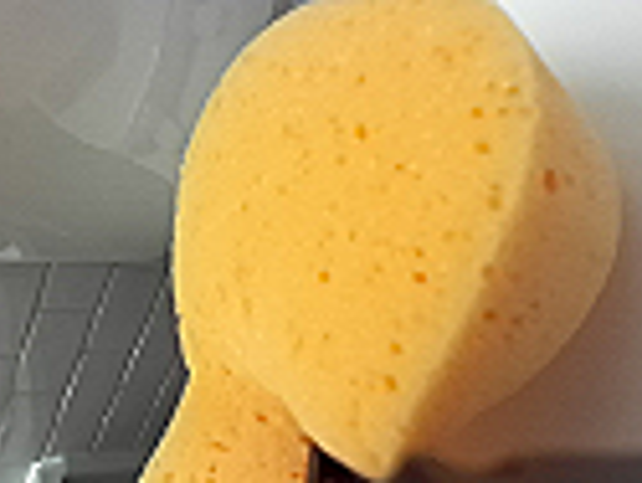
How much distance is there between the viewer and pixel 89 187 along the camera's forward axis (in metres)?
0.32

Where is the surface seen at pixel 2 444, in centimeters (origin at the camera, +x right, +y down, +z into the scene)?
(-48.0, 30.7, 62.6)

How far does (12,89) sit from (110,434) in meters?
0.67

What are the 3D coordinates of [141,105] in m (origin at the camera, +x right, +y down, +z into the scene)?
(-0.127, -0.097, 0.307)

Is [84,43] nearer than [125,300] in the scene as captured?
Yes

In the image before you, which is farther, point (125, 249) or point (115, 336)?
point (115, 336)

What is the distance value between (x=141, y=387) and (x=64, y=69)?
0.60m

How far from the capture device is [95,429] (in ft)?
2.35

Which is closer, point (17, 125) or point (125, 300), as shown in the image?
point (17, 125)

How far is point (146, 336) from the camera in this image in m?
0.68

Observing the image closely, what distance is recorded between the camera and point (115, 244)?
0.37 m

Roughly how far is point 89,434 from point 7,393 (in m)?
0.18

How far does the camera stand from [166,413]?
79.9 centimetres

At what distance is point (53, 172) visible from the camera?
0.30 metres

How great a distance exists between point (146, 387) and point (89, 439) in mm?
131

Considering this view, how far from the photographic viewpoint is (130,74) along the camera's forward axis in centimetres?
29.4

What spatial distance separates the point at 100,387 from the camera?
26.60 inches

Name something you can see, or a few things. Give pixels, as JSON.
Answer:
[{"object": "sponge", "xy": [372, 233]}]
